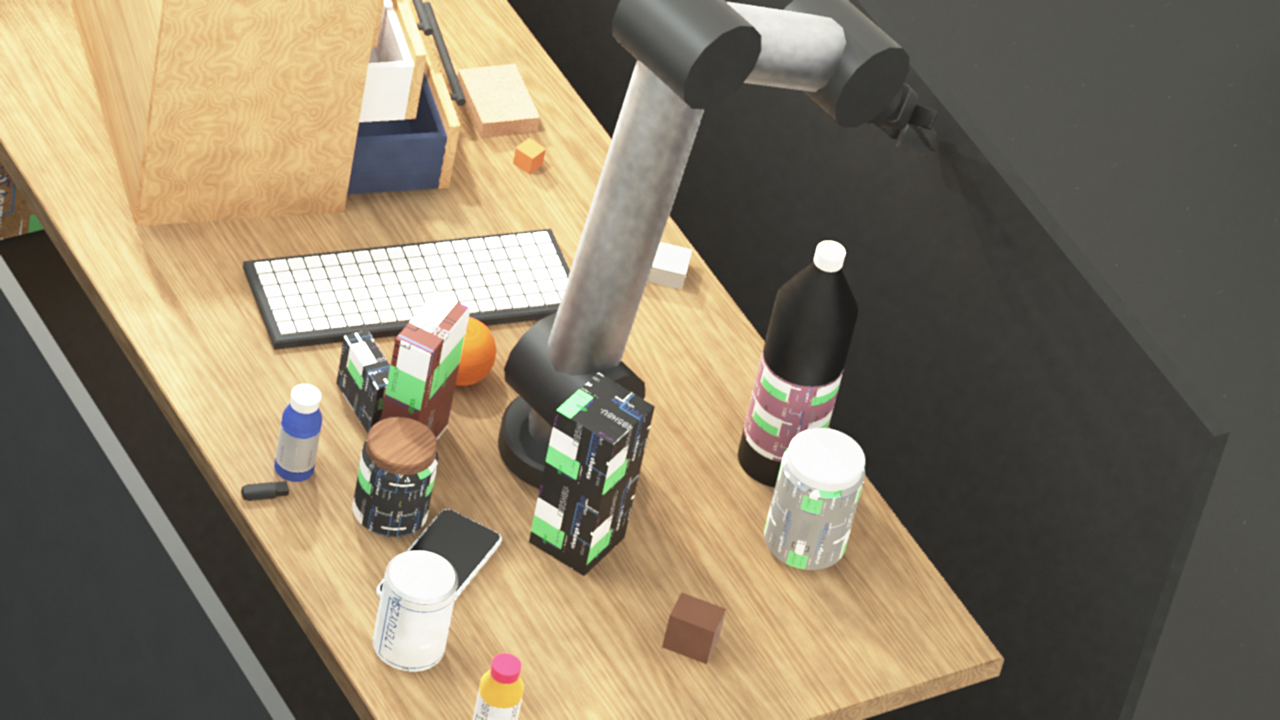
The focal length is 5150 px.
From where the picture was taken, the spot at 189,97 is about 18.2 feet away.
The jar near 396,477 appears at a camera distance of 17.5 feet.
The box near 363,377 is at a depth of 18.0 feet.
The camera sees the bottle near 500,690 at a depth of 16.9 feet.
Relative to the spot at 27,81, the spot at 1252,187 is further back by 4.6 feet.
